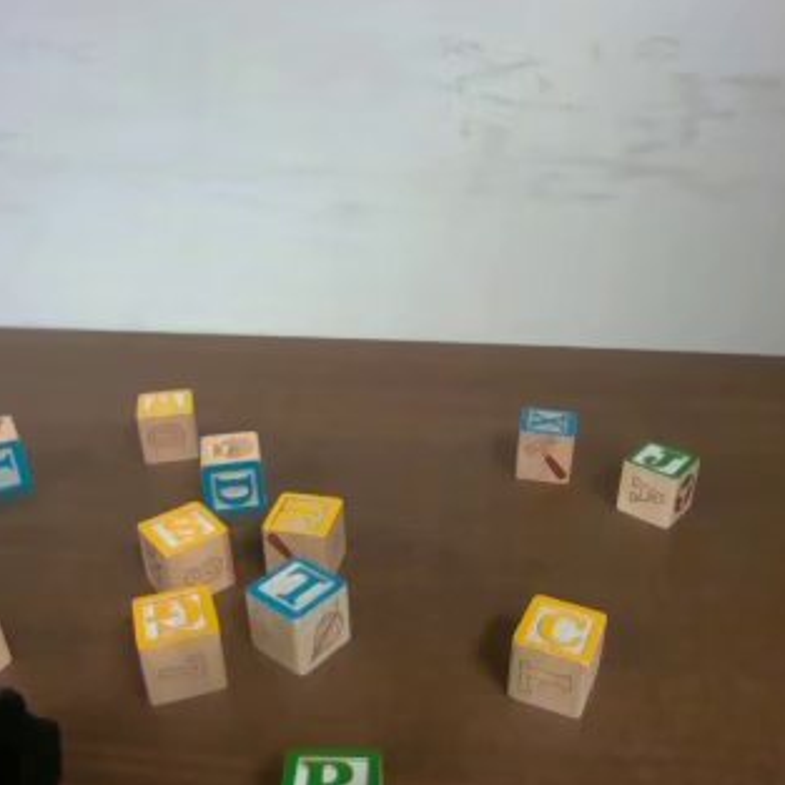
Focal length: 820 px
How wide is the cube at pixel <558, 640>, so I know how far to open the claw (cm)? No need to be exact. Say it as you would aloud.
Three centimetres
